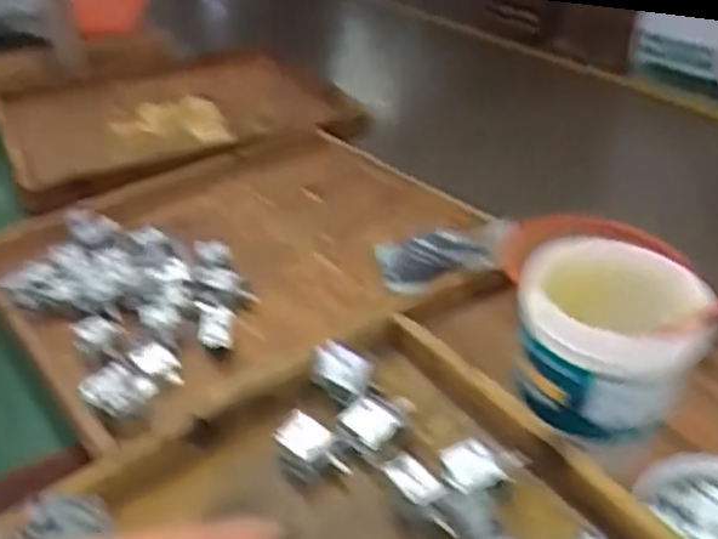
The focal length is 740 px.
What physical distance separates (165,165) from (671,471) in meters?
0.653

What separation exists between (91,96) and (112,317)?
0.311 metres

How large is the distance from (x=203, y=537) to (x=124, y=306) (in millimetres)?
395

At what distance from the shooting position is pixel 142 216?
854 mm

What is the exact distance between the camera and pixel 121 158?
1005 mm

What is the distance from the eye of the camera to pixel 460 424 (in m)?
0.556

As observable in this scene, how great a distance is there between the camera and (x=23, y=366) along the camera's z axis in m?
0.647

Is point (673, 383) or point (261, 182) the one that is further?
point (261, 182)

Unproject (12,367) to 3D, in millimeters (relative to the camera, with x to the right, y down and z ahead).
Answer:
(-311, 88, 646)

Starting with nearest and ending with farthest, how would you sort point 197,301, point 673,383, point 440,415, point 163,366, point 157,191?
1. point 673,383
2. point 440,415
3. point 163,366
4. point 197,301
5. point 157,191

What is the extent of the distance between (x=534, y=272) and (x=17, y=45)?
68.1 cm

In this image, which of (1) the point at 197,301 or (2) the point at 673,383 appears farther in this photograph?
(1) the point at 197,301

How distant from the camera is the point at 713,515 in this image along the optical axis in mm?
515

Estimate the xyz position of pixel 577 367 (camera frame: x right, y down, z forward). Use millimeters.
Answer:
(143, 64, 495)

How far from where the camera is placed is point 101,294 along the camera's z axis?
702mm

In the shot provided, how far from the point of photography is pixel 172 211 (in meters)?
0.842

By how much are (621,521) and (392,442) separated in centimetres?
15.4

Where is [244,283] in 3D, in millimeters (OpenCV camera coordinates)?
(-115, 14, 736)

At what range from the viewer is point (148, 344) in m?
0.661

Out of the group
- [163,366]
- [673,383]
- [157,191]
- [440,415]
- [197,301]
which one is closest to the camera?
[673,383]

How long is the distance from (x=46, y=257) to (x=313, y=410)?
360mm

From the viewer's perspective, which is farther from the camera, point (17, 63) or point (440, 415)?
point (17, 63)

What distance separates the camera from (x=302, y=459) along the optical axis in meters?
0.523
